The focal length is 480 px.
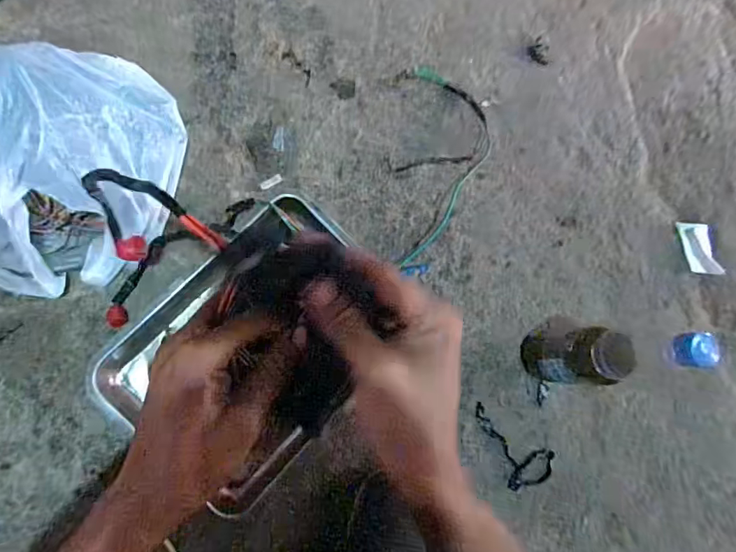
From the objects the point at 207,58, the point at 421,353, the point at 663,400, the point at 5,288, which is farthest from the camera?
the point at 663,400

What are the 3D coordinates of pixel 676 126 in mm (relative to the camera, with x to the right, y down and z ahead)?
(483, -237, 802)

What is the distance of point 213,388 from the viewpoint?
26.0 cm

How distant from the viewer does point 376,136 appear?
0.682m

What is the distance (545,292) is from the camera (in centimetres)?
70.9

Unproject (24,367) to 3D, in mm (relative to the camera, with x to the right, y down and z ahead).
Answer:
(-424, 113, 548)

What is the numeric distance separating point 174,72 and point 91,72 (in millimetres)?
113

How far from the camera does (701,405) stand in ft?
2.376

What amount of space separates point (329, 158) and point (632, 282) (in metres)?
0.476

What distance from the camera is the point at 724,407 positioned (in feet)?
2.440

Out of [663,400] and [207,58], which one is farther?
[663,400]

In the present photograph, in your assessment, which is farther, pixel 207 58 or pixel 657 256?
pixel 657 256

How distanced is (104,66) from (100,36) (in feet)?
0.297

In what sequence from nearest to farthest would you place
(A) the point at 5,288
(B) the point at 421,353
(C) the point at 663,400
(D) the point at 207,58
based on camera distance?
(B) the point at 421,353 → (A) the point at 5,288 → (D) the point at 207,58 → (C) the point at 663,400

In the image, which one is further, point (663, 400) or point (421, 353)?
point (663, 400)

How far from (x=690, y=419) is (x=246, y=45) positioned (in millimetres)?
815

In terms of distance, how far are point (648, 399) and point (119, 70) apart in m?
0.832

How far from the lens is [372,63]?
690 millimetres

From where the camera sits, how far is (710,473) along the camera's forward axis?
706 millimetres

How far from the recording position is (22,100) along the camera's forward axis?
47.3 centimetres

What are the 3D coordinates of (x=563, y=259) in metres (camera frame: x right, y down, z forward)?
(0.280, -0.024, 0.719)

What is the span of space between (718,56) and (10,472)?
119.0cm

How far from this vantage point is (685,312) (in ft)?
2.421
